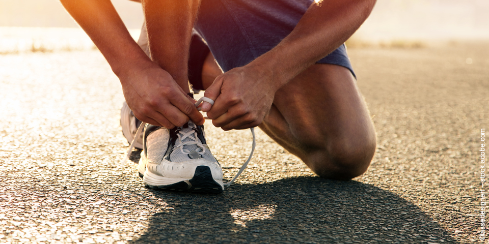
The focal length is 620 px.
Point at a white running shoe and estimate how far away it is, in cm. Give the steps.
Pixel: (179, 160)
Opposite edges: (142, 143), (222, 180)
Apparent span = √((222 − 142)² + (180 − 143)²) = 88 px
Physical span ≈ 14.5 cm
Distance from the camera = focal length × physical span / apparent span = 620 × 14.5 / 88 = 102.2 cm
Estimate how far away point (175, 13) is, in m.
1.078
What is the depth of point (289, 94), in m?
1.278
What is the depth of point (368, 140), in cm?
120.7
